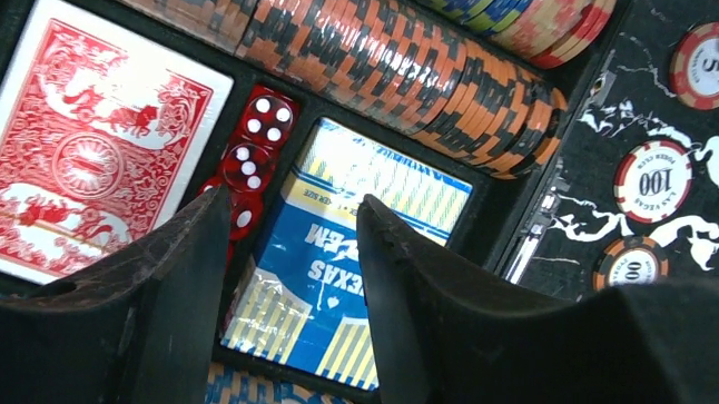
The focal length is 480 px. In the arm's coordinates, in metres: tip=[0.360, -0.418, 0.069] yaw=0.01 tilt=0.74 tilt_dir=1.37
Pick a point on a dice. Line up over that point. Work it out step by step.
Dice: pixel (268, 119)
Going straight down, the gripper lands at: (279, 183)
Error right in the picture ≈ -0.004 m
Error up in the picture ≈ 0.022 m
Picture right, in the arm's axes = (cos(yaw), sin(yaw)) = (cos(0.01), sin(0.01)) = (1.000, 0.010)
Picture up, in the arm's axes = (-sin(yaw), cos(yaw)) = (-0.010, 1.000)
Move = error right × picture right + error up × picture up = -0.004 × (1.000, 0.010) + 0.022 × (-0.010, 1.000) = (-0.004, 0.022) m
New position = tip + move = (0.360, -0.418) + (-0.004, 0.022) = (0.356, -0.396) m
Distance to move = √((-0.004)² + 0.022²) = 0.022 m
Lined up already (within 0.02 m)? 0.022 ≥ 0.02, so no
